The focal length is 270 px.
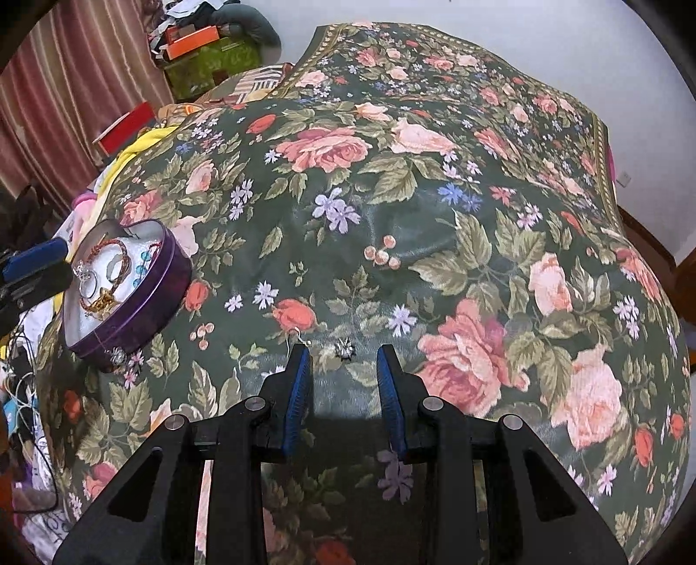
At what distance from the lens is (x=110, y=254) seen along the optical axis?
13.3 centimetres

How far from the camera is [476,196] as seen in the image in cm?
13.8

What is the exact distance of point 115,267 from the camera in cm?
12.8

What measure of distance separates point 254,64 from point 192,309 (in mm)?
1778

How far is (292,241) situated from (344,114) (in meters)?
0.125

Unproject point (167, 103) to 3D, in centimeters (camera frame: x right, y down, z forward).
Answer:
(-108.1, -115.8, 112.5)

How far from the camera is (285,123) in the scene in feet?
0.607

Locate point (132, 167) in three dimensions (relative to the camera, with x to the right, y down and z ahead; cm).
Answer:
(-25.5, -14.9, 23.3)

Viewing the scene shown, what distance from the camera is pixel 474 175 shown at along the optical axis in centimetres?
15.2

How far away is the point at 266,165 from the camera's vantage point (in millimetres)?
166

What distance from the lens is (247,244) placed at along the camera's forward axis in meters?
0.156

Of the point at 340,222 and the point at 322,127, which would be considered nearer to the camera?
the point at 340,222

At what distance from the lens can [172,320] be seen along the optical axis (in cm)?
13.8

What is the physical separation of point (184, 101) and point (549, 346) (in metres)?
1.908

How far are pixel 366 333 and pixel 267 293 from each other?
0.059 metres

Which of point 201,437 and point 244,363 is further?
point 244,363

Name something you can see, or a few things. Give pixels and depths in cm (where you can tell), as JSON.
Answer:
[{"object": "purple heart-shaped tin", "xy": [144, 304], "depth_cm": 11.9}, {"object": "thin hook earring", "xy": [299, 337]}, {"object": "small sparkly earring", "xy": [346, 347], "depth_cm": 13.0}, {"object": "dark green floral bedspread", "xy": [435, 217], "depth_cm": 13.7}]

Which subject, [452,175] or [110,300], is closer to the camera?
[110,300]
